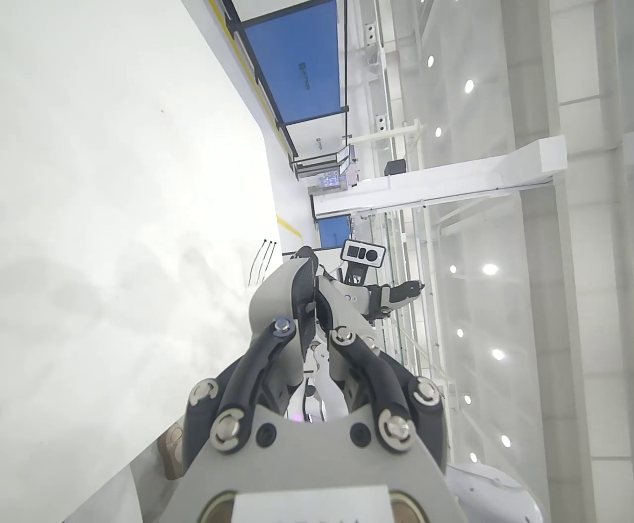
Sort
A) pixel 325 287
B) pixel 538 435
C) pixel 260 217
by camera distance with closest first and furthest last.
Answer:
pixel 325 287, pixel 260 217, pixel 538 435

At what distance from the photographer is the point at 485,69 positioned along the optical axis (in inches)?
129.31

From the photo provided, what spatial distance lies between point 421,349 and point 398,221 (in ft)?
10.247

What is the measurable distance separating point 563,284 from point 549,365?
1.149 metres

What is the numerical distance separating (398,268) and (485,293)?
1.854 metres

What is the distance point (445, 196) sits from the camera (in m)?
3.785

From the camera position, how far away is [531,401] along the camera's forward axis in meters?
3.280

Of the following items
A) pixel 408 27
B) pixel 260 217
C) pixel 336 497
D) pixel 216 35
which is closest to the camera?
pixel 336 497

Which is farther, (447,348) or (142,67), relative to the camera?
(447,348)

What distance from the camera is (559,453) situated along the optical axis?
9.316 ft

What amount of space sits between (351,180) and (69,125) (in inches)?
194.22

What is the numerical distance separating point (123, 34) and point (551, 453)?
5287mm

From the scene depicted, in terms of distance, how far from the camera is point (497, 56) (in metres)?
3.084

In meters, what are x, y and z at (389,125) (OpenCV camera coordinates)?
(1.689, -3.358, 4.933)

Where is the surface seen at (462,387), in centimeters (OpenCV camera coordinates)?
(316.8, 235.0, 470.8)

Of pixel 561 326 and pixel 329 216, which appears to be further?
pixel 329 216

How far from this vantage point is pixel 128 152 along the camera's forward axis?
0.718 feet

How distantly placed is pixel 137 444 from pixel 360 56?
695.0 cm

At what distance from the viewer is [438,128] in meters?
4.415

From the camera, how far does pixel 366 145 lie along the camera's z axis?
5177 millimetres

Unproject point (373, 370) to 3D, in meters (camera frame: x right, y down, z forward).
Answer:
(0.020, 0.031, 0.074)

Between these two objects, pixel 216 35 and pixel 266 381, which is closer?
pixel 266 381

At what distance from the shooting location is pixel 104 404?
0.171 metres
